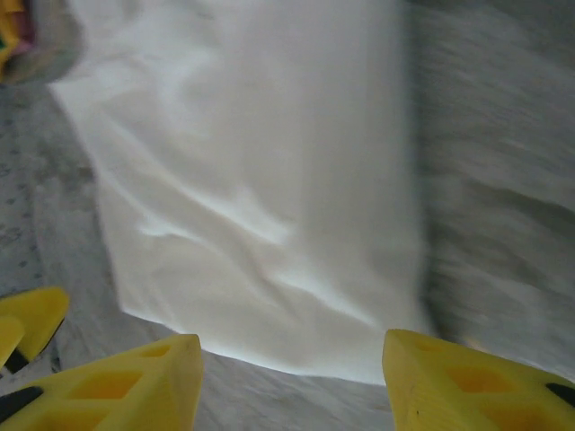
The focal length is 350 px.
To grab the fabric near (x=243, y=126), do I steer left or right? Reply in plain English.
To center on the fabric near (x=243, y=126), the arm must translate left.
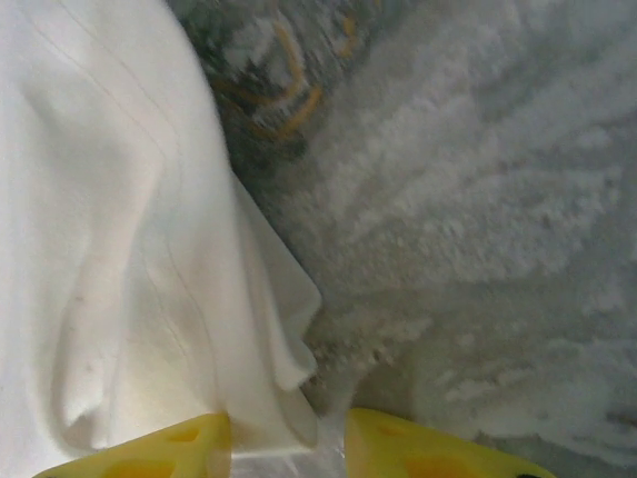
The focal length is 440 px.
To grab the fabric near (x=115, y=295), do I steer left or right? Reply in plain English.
To center on the fabric near (x=115, y=295), the arm must translate left.
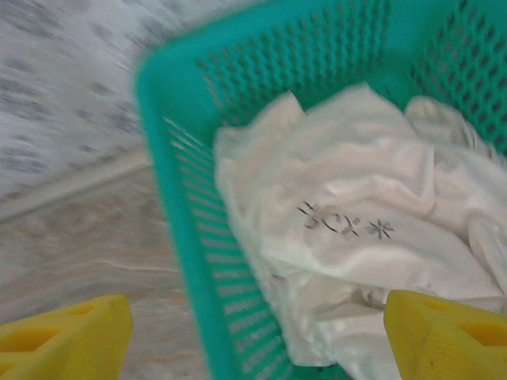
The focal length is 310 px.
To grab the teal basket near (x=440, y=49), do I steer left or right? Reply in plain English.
To center on the teal basket near (x=440, y=49), the arm must translate right.
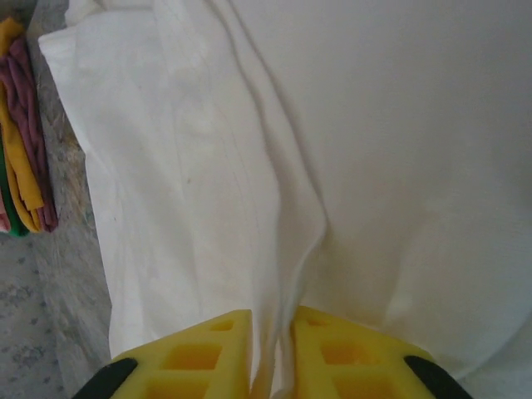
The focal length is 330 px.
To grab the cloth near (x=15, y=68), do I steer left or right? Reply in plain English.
To center on the cloth near (x=15, y=68), the arm must translate left.
